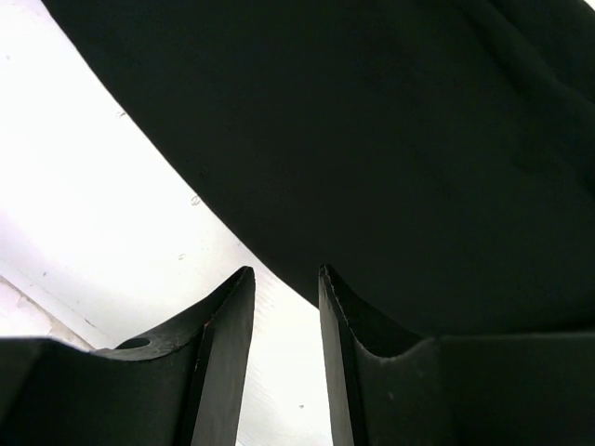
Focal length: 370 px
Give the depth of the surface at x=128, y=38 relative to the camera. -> ~0.264 metres.
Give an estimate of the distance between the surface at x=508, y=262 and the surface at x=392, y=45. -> ~0.159 metres.
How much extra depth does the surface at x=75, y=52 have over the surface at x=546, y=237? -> ~0.050 metres.
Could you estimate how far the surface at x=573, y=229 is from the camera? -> ~0.229 metres.
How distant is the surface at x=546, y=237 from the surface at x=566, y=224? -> ~0.014 metres.
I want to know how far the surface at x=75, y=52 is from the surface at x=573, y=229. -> ~0.376 metres.
